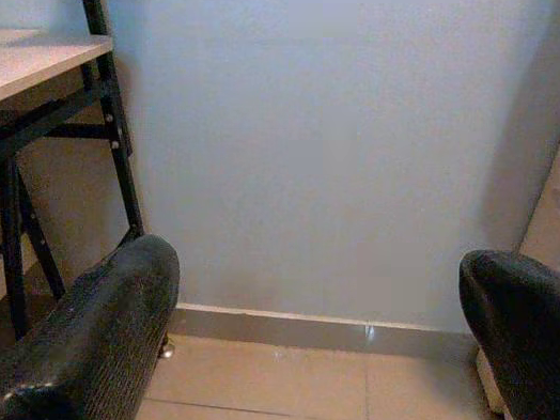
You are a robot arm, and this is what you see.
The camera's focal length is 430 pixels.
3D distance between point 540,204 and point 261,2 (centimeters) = 52.8
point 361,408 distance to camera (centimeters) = 85.7
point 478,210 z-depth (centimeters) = 76.0
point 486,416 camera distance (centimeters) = 83.1
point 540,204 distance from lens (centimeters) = 67.3
